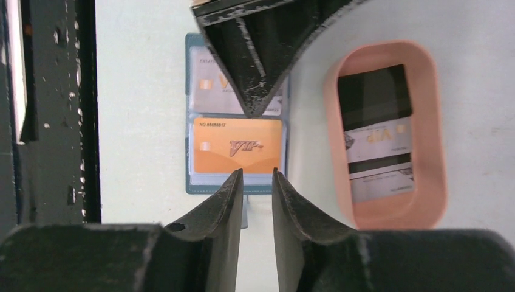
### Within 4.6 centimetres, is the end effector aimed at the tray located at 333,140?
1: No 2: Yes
1: No

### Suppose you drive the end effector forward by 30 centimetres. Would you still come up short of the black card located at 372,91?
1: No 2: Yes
1: No

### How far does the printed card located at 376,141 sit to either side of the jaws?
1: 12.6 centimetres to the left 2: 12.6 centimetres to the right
2: 12.6 centimetres to the right

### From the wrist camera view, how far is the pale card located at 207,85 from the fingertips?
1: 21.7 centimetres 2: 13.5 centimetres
2: 13.5 centimetres

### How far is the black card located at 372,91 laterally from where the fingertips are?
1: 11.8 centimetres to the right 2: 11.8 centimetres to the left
1: 11.8 centimetres to the right

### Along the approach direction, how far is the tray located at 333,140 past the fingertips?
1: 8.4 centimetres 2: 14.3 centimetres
1: 8.4 centimetres

